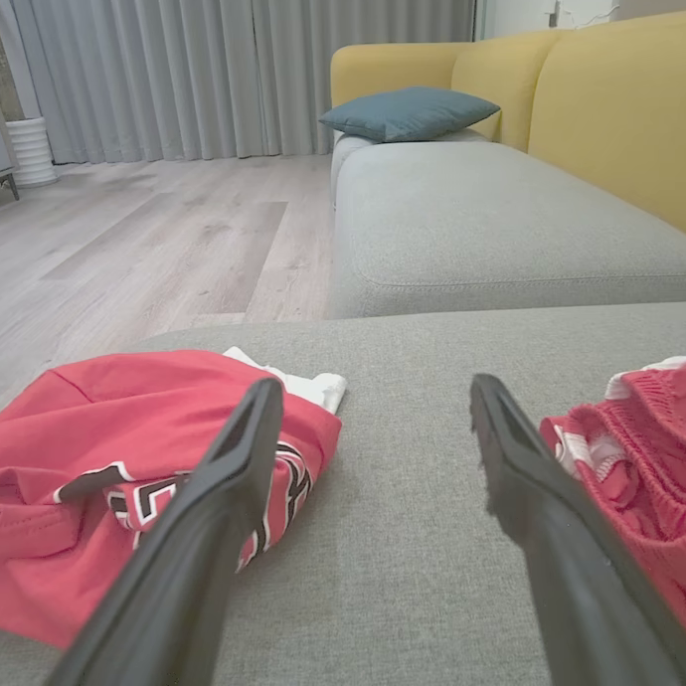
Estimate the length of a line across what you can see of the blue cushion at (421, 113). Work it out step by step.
Actual span ≈ 65.1 cm
Edges: (319, 119), (499, 109)
Span in the image = √((499 − 319)² + (119 − 109)²) = 180 px
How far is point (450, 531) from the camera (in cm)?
24.3
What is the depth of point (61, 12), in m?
3.05
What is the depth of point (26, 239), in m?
1.95
